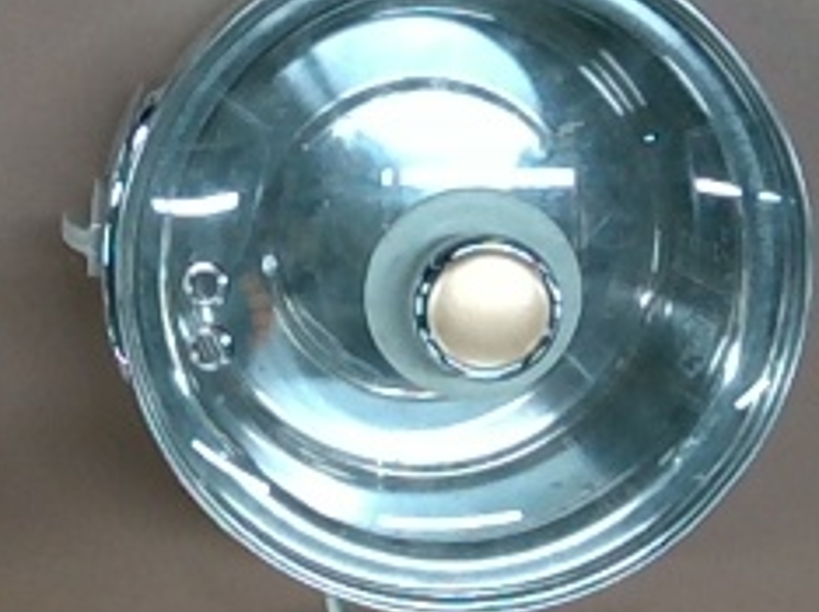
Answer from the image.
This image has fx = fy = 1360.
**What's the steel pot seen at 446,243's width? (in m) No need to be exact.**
It's about 0.25 metres across.

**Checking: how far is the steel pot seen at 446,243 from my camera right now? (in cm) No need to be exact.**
Maybe 43 centimetres.

